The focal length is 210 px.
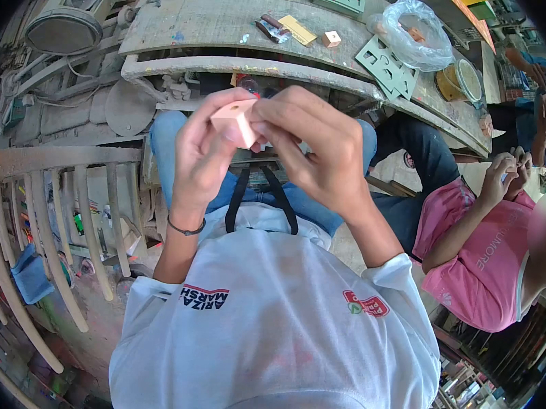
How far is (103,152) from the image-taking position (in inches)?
15.93

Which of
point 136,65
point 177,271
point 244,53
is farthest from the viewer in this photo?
point 244,53

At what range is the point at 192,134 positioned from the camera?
0.17 metres

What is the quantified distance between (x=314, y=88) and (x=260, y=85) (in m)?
0.20

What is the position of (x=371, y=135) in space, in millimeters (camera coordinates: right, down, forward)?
(244, -171, 460)

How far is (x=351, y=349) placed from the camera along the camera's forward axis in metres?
0.15

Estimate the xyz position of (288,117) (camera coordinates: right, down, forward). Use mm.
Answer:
(10, -56, 128)

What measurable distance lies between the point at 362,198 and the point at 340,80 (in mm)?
382

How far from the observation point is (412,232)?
0.57 m

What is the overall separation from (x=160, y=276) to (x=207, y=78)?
1.887 ft

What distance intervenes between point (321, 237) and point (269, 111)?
1.189 feet

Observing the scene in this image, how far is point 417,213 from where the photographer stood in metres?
0.60

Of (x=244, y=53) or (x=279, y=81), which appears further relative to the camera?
(x=279, y=81)

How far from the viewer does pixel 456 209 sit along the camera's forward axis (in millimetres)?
461

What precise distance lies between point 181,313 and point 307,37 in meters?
0.56

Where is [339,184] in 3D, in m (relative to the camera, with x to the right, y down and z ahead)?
(0.049, -0.015, 0.151)

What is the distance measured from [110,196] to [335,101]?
84.2cm

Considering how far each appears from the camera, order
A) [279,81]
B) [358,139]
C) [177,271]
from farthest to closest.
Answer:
[279,81]
[177,271]
[358,139]

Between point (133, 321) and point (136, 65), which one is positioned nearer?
point (133, 321)

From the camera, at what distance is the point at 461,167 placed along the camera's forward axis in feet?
4.01

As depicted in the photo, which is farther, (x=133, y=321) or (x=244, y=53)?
(x=244, y=53)

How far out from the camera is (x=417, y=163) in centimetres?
60.7

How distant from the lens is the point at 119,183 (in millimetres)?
593
